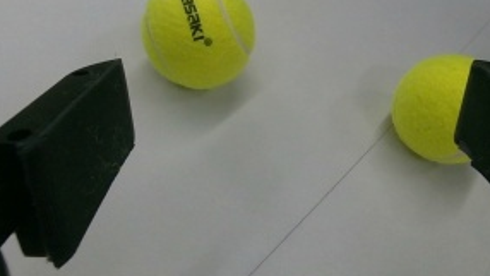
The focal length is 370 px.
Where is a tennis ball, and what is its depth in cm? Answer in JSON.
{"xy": [199, 33], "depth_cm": 19.1}
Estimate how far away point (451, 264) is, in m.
0.204
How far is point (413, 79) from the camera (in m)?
0.220
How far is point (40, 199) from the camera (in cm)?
6.4
